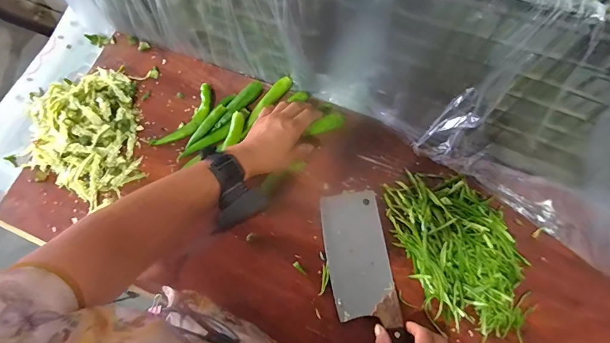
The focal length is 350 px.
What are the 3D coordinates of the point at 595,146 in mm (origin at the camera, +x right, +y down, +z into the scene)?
(351, -30, 446)

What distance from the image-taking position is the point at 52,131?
0.548m

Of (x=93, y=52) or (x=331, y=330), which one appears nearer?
(x=331, y=330)

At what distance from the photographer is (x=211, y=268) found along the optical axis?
0.514 meters

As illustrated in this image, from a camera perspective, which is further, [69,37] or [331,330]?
[69,37]

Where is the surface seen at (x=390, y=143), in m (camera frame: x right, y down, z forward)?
(0.141, -0.047, 0.596)

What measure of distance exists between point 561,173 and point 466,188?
0.491ft

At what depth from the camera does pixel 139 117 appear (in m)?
0.592

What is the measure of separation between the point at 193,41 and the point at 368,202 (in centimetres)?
41.1

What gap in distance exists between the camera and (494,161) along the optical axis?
575 millimetres

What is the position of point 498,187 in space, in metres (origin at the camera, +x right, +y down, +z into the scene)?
(0.297, 0.024, 0.558)

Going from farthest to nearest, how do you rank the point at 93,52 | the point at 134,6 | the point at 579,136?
the point at 93,52
the point at 134,6
the point at 579,136

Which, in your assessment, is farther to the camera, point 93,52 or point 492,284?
point 93,52

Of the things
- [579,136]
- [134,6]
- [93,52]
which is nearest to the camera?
[579,136]

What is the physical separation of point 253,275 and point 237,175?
178 millimetres

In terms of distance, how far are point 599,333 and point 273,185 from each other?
0.512m

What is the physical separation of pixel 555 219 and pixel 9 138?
90.0 centimetres

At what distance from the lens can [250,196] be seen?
1.752 ft

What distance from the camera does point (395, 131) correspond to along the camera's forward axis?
0.596m

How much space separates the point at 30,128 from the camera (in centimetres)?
58.8

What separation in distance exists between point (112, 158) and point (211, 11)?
0.942ft

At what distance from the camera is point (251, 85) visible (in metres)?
0.584

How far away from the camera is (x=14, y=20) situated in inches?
54.74
